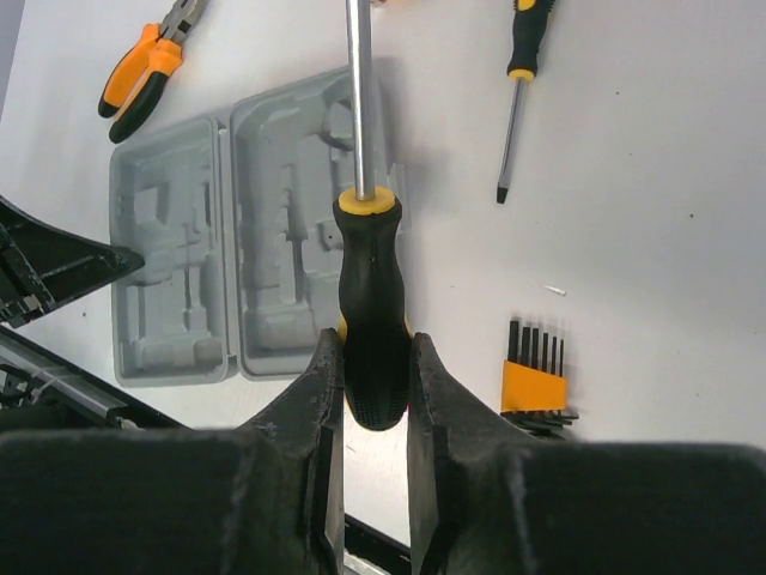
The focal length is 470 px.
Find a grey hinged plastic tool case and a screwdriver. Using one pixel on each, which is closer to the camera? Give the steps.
Grey hinged plastic tool case: pixel (222, 198), depth ≈ 35.2 cm
Screwdriver: pixel (376, 338), depth ≈ 13.0 cm
Compare the depths: 13.0 < 35.2
Closer to the camera: screwdriver
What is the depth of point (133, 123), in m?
0.419
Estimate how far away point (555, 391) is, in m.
0.251
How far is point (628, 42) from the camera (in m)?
0.254
